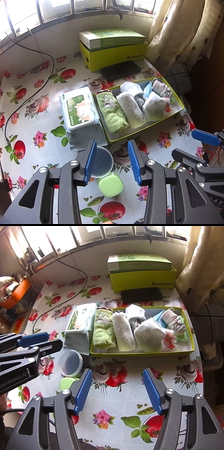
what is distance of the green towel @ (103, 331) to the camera I'd estimate 28.0 cm.
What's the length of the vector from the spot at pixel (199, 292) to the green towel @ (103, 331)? My estimate is 45.3 cm.
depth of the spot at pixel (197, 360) Estimated at 22.6 cm.
